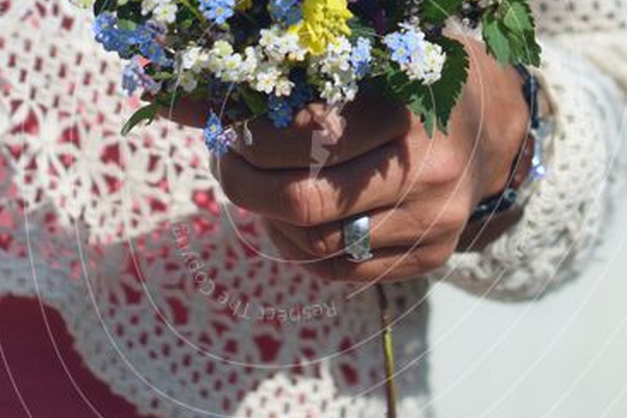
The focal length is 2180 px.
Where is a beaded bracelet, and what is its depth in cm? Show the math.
Pixel: (535, 158)
Edge pixels: (502, 211), (538, 83)
Apparent size = √((538 − 502)² + (211 − 83)²) = 133 px
Actual size ≈ 5.7 cm
Distance from the camera = focal length × actual size / apparent size = 2180 × 5.7 / 133 = 93.4 cm
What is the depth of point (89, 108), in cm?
94.1
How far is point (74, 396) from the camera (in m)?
0.942
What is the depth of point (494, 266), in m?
0.965
